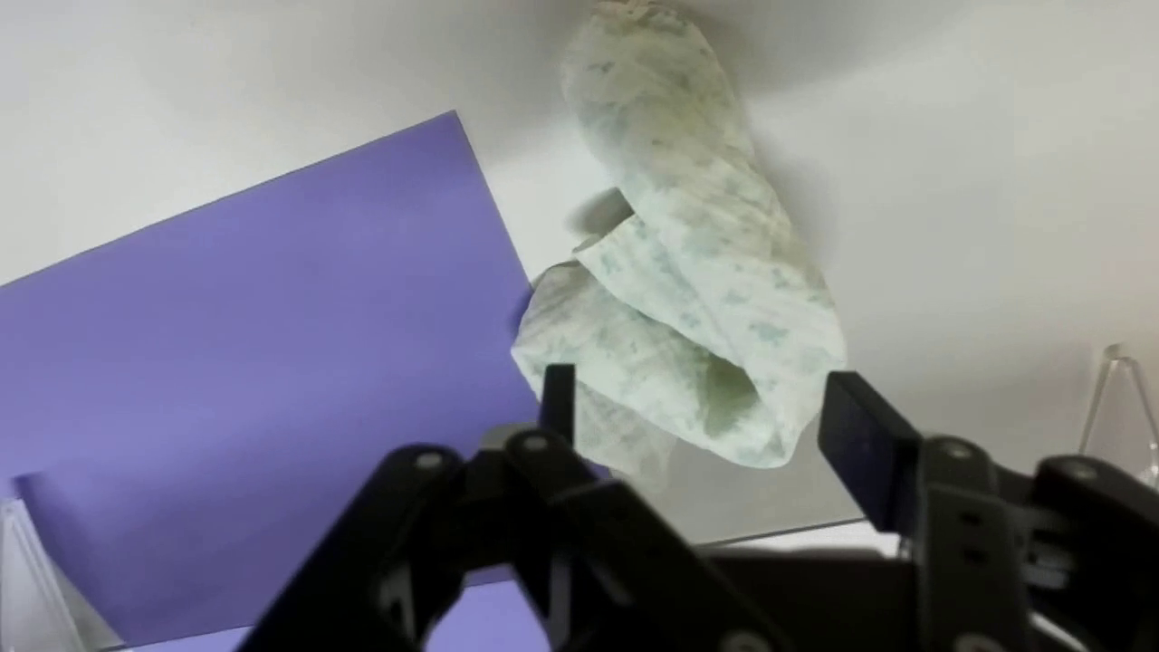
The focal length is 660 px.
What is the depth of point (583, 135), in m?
0.292
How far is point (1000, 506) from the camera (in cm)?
9.8
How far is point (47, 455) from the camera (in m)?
0.298
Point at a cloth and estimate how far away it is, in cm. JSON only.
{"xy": [685, 313], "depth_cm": 29.9}
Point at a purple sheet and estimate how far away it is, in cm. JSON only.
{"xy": [272, 340], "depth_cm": 30.5}
